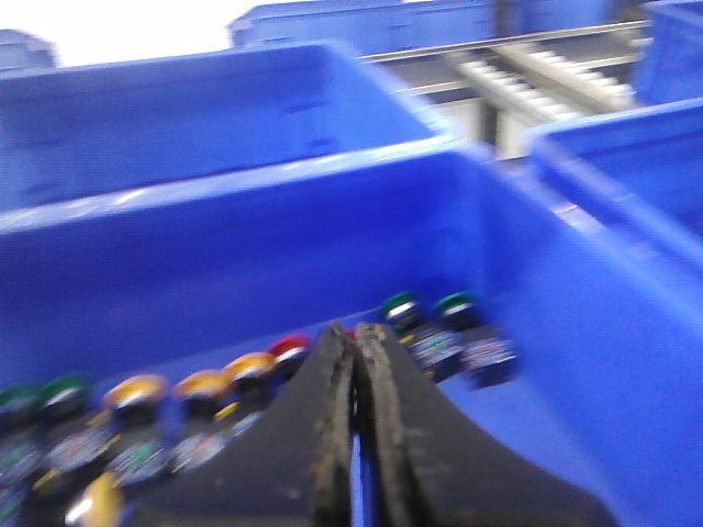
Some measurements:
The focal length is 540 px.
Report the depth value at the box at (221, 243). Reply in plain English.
38.8 cm or so.
